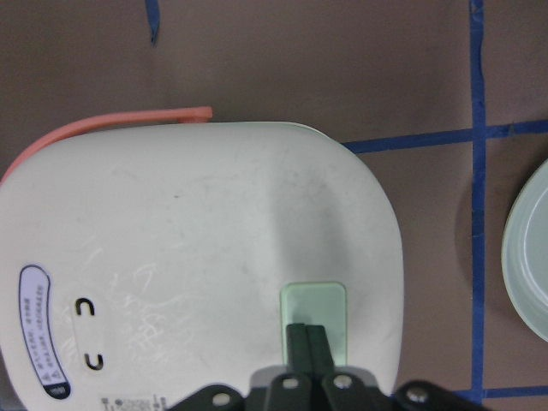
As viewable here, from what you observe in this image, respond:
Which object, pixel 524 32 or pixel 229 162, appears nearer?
pixel 229 162

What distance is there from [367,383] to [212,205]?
0.294ft

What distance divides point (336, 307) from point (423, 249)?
208mm

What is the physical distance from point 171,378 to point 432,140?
0.258 meters

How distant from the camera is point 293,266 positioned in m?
0.155

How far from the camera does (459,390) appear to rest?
0.367m

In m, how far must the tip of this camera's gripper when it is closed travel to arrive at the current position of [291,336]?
0.017

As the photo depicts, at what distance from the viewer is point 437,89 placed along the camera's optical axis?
30.8 centimetres

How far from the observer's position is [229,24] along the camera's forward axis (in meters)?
0.310

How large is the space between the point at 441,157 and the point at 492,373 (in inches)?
8.14

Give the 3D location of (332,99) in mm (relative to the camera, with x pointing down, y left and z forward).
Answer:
(-84, -45, 316)

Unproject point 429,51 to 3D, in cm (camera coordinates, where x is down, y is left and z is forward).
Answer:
(-11.7, -11.7, 30.2)

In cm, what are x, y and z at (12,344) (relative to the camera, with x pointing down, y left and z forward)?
(6.1, 11.5, 17.2)

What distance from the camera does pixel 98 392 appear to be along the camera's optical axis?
172mm

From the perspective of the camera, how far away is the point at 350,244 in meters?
0.154

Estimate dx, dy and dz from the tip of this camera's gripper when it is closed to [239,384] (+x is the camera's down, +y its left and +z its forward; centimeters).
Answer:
(1.7, 2.7, 0.6)

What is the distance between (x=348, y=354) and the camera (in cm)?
16.3

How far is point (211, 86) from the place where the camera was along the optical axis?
32.2 centimetres

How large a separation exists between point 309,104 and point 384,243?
0.613ft

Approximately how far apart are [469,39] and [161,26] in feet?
0.777

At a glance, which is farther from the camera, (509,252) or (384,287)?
(509,252)

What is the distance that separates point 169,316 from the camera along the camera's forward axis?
161 millimetres

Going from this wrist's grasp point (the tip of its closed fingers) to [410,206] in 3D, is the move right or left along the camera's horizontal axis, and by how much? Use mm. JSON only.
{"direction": "right", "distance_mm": 100}

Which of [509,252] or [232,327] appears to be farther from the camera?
[509,252]

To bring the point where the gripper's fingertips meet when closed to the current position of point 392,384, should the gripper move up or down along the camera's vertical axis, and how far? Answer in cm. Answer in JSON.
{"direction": "down", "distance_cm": 2.1}
